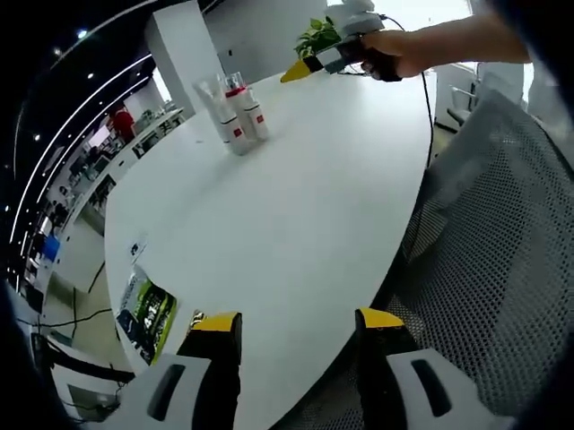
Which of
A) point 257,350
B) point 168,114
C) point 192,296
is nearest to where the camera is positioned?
point 257,350

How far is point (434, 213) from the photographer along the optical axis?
0.182m

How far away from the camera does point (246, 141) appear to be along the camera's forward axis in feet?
1.105

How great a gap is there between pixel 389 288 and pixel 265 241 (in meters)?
0.147

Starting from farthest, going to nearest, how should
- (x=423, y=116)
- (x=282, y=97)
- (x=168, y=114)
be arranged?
(x=168, y=114) → (x=282, y=97) → (x=423, y=116)

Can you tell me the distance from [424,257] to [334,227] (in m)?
0.107

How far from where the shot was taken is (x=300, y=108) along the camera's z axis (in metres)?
0.454

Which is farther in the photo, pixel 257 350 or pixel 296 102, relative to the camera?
pixel 296 102

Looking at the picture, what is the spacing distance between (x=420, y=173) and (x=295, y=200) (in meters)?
0.191

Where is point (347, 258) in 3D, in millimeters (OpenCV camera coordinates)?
(52, 32, 185)

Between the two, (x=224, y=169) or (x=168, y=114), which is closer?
(x=224, y=169)

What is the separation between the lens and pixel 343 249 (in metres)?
0.192

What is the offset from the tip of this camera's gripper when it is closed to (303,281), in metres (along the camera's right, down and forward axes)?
(0.010, 0.004, 0.057)

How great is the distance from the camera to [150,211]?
336mm

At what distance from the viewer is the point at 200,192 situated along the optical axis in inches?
12.44

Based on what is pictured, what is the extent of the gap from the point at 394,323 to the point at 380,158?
0.838 feet

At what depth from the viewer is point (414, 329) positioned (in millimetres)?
123

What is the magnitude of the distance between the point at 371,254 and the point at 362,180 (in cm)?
11.2

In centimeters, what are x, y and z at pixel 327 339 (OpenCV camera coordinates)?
(2.8, 9.9, 14.3)

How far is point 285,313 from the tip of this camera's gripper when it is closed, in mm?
52

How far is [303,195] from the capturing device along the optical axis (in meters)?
0.248

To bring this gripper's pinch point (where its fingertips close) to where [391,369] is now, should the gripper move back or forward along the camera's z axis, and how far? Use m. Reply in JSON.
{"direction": "back", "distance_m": 0.074}

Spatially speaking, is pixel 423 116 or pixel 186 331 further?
pixel 423 116

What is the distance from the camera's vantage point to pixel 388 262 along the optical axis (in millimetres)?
171

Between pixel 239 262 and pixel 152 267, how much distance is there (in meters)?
0.169

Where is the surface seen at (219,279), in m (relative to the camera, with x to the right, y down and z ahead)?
(-0.089, 0.061, 0.203)

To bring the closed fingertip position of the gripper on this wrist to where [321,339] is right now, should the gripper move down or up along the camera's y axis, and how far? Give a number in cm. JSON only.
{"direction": "down", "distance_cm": 4.9}
